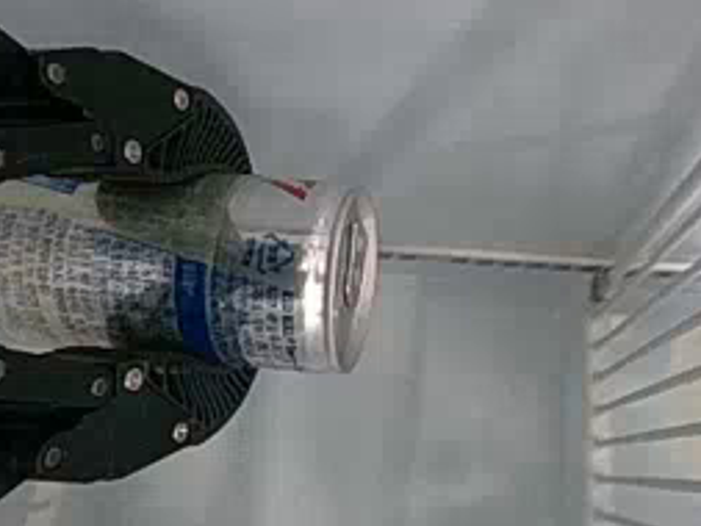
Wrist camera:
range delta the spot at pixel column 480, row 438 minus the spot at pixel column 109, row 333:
6.8 inches
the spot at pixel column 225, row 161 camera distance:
7.0 inches
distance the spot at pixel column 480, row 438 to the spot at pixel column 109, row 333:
9.1 inches
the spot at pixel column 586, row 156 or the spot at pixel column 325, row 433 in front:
the spot at pixel column 586, row 156
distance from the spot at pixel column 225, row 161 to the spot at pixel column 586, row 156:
5.0 inches
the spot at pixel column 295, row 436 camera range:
13.7 inches
